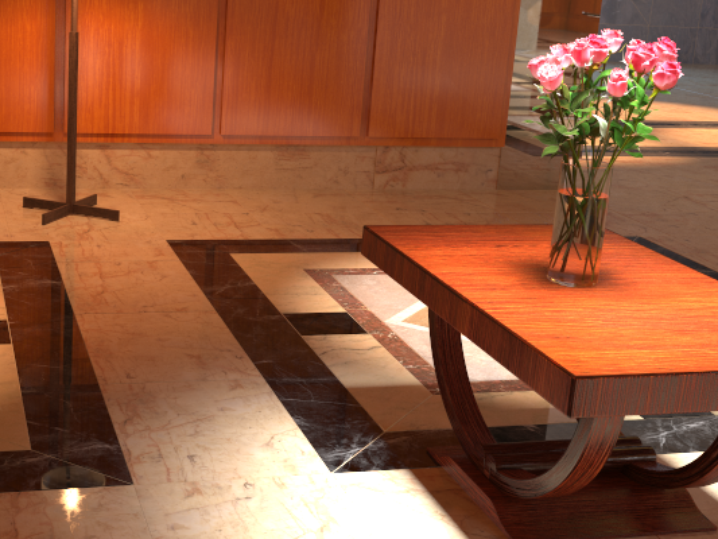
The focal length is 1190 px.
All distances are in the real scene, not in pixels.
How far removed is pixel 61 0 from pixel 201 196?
3.87 feet

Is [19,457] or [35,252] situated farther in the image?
[35,252]

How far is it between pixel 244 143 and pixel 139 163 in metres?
0.55

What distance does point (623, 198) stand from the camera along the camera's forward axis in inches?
265

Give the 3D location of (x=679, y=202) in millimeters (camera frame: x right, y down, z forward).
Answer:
(1742, -367, 6742)

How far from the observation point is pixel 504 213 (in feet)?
20.1

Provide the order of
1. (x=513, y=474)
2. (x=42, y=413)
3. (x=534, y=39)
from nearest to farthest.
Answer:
(x=513, y=474)
(x=42, y=413)
(x=534, y=39)

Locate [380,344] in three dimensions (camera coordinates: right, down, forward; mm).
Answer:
(69, 249, 4015)

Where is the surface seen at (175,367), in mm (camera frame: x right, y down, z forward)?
(-561, 300, 3631)

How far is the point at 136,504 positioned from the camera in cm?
275

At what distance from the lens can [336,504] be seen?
9.36 feet

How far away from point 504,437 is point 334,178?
10.6ft

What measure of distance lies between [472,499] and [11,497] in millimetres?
1103

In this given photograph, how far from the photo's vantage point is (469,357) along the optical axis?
396 centimetres

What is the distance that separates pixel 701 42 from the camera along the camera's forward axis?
15525 mm

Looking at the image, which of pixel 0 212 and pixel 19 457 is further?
pixel 0 212

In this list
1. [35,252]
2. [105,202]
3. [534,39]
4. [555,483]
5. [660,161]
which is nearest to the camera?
[555,483]

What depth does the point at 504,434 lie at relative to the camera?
11.0ft

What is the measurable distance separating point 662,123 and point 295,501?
767 centimetres

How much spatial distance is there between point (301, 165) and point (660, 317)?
3.79 metres

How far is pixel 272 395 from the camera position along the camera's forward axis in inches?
137

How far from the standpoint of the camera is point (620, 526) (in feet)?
9.41

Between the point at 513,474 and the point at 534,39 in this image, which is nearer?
the point at 513,474
